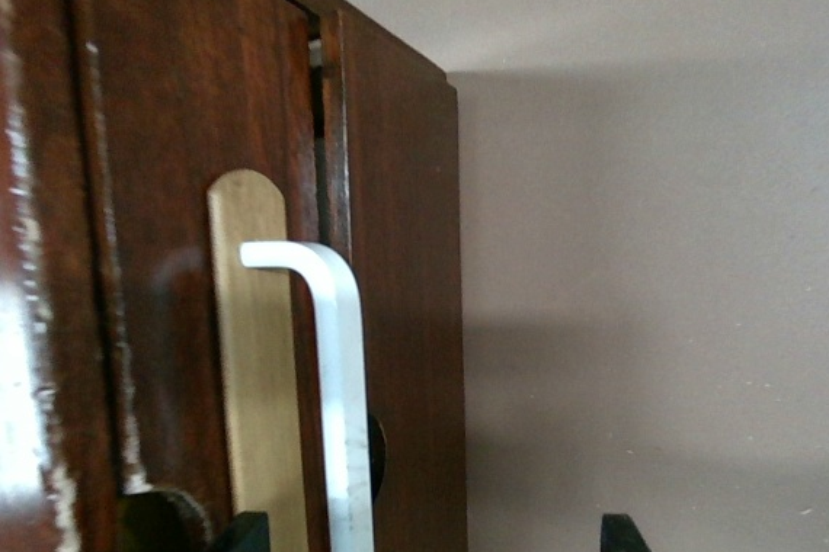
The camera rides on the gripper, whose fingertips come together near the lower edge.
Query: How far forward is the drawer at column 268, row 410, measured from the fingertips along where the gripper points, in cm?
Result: 0.6 centimeters
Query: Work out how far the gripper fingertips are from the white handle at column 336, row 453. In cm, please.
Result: 4.1 centimeters
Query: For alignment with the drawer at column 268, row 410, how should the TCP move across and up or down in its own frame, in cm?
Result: Left 5.0 centimeters, up 3.8 centimeters
